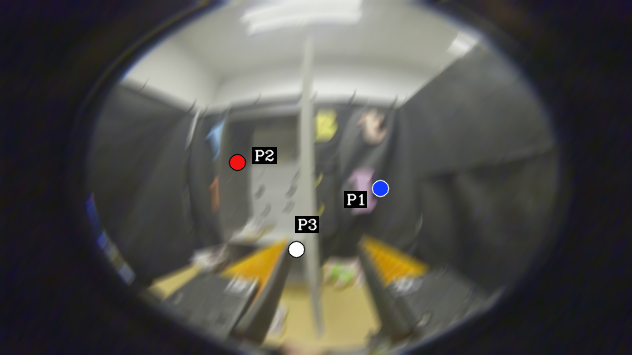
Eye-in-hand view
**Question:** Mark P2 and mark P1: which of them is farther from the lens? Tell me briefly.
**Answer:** That would be mark P1.

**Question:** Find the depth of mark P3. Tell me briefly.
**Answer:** I'd say 28.2 inches.

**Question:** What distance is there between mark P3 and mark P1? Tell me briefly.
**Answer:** About 29.6 inches apart.

